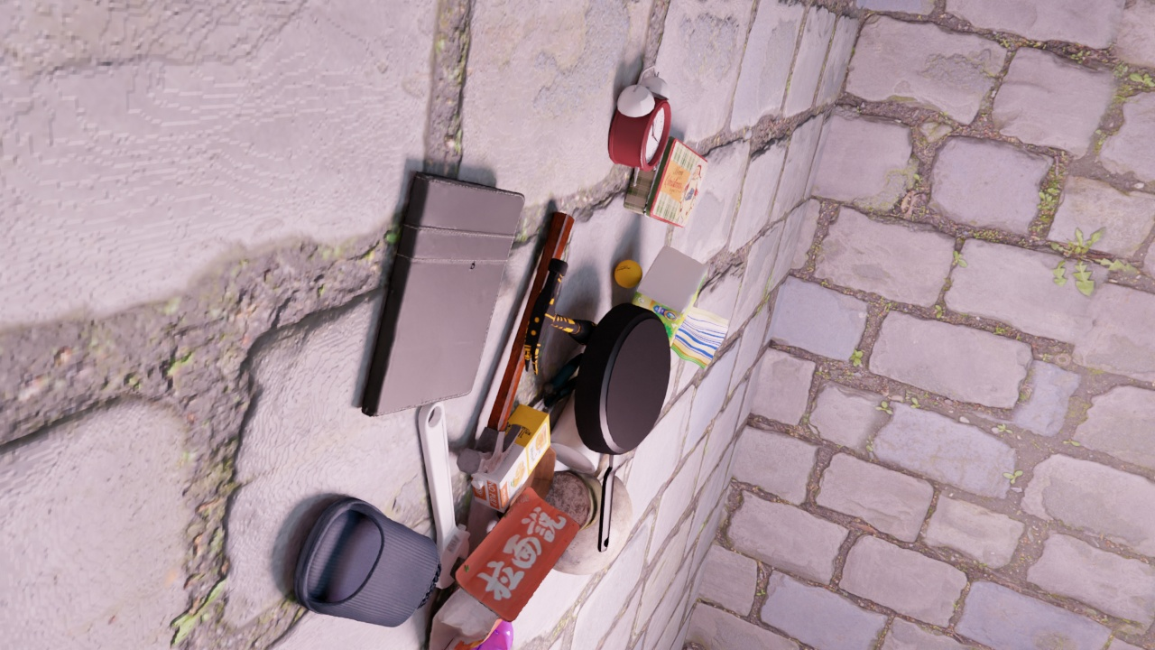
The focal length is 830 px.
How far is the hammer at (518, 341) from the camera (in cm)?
92.5
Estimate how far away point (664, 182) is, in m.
1.187
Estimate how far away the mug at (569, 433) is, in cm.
115.9
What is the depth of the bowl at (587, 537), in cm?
130.7
